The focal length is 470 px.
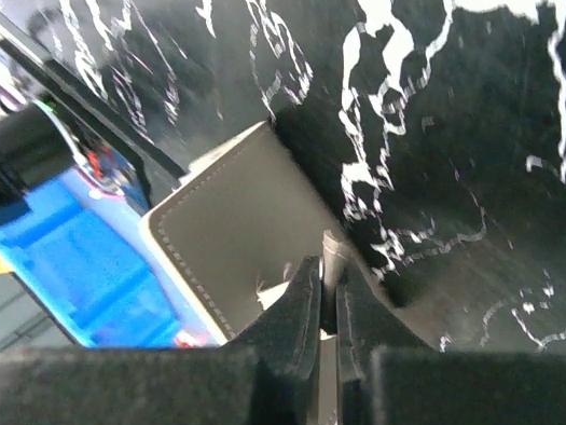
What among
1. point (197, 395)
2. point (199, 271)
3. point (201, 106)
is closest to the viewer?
point (197, 395)

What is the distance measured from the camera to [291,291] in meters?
0.11

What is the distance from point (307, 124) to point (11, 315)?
253.8 cm

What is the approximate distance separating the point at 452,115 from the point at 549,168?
0.03 metres

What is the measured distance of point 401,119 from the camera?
0.14 meters

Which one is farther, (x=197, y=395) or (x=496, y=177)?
(x=496, y=177)

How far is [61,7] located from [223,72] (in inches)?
5.70

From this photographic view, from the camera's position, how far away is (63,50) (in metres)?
0.32

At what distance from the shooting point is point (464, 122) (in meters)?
0.12

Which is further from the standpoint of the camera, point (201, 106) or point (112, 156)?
point (112, 156)

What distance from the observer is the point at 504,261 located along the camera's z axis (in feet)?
0.46

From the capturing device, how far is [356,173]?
0.17 metres

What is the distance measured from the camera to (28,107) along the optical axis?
1.299 feet

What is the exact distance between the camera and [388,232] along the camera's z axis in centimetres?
17.8

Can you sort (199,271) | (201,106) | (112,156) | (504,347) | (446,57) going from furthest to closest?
(112,156) → (201,106) → (504,347) → (199,271) → (446,57)

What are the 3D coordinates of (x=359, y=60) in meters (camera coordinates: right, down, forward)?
(0.023, -0.044, 0.134)

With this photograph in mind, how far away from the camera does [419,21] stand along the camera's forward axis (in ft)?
0.36

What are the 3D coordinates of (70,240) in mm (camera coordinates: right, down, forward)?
(-268, 35, 630)

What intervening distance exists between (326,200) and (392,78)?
0.253 feet

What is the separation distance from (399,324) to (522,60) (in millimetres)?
64

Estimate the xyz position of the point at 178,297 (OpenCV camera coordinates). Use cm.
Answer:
(-13.1, 10.8, 61.9)

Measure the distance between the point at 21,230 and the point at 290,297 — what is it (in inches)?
24.44
